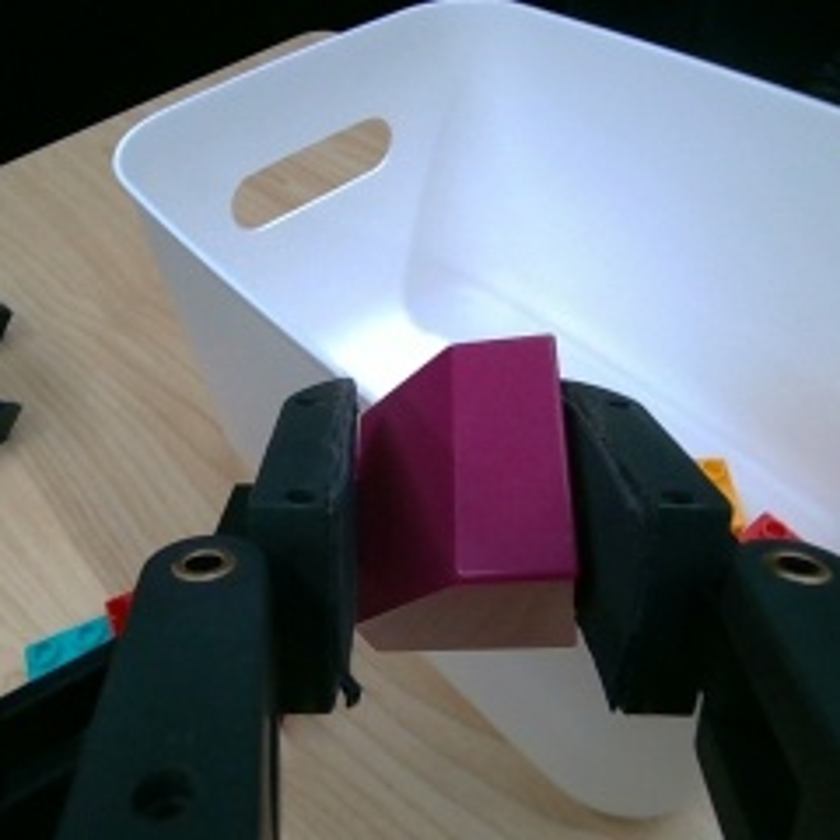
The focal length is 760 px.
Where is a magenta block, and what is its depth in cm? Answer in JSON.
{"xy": [463, 477], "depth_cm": 9.0}
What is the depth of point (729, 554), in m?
0.073
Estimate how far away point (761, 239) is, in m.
0.273
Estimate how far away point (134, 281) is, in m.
0.443
